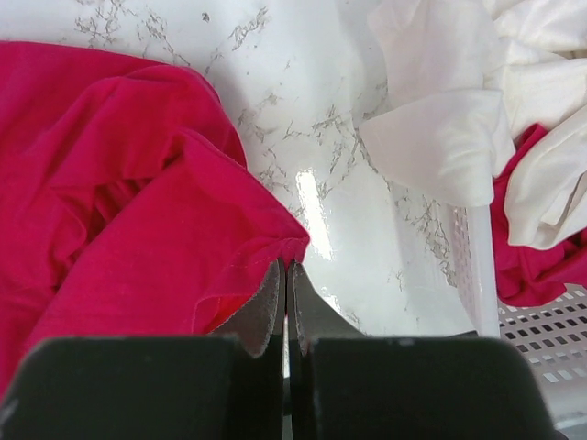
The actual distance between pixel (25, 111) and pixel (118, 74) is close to 7 centimeters.
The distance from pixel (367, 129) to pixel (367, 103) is 3 centimeters.
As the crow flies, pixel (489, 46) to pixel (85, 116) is 27 centimeters.
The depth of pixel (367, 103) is 29 centimeters.
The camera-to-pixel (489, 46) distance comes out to 19 centimeters.
